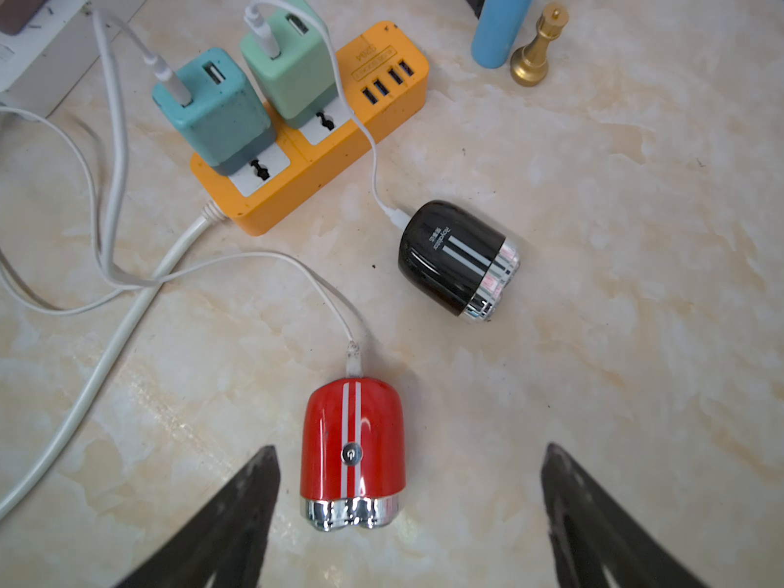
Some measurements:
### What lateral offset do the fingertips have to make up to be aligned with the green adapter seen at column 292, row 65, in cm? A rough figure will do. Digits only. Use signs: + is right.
-6

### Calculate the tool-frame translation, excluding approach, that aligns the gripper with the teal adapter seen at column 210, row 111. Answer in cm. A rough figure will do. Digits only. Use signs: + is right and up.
(-10, 9)

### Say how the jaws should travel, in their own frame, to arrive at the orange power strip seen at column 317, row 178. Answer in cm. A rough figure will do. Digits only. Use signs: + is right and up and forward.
(-6, 5, 16)

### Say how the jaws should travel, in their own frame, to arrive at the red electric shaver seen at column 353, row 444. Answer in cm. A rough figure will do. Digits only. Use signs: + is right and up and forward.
(-3, -6, 6)

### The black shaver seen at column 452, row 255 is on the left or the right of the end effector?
right

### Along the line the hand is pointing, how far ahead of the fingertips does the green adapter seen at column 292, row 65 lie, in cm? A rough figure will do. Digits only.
13

